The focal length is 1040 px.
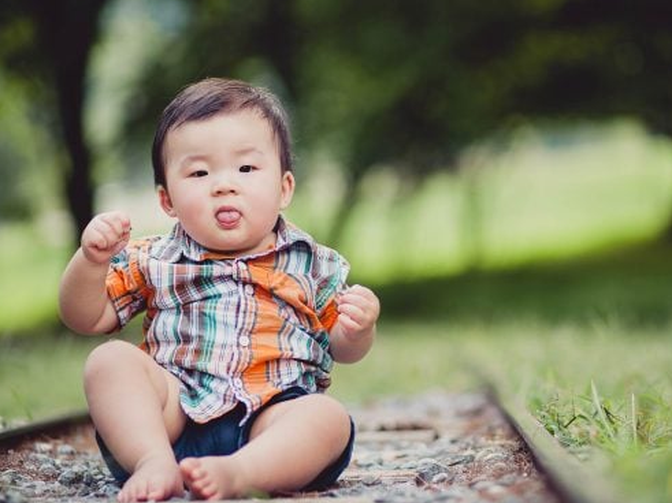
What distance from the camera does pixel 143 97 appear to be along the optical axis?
1852 centimetres

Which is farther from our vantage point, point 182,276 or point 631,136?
point 631,136

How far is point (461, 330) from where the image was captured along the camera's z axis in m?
11.6

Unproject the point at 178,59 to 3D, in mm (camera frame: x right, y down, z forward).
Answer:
(-2759, -3378, 18422)

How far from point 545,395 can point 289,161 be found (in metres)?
1.60

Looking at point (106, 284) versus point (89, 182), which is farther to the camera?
point (89, 182)

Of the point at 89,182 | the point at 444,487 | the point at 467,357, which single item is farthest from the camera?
the point at 89,182

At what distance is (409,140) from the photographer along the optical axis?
19078 mm

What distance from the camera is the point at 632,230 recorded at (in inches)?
1036

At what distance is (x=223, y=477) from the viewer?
8.97ft

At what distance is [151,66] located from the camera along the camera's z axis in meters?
18.7

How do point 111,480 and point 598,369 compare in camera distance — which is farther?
point 598,369

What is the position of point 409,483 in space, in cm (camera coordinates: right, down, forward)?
(22, 68, 306)

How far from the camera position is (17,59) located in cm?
1678

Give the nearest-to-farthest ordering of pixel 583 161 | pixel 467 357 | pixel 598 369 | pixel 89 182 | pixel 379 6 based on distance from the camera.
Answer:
pixel 598 369
pixel 467 357
pixel 89 182
pixel 379 6
pixel 583 161

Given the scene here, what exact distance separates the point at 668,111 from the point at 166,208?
60.5 ft

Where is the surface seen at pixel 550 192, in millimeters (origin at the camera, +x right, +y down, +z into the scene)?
(7789, -2158, 37477)

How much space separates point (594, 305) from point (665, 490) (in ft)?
44.1

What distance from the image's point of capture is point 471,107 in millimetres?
17499

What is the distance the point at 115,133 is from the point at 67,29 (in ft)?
19.8

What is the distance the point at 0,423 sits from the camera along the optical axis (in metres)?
4.32

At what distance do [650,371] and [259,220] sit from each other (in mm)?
2766

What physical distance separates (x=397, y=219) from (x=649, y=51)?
7.54 metres
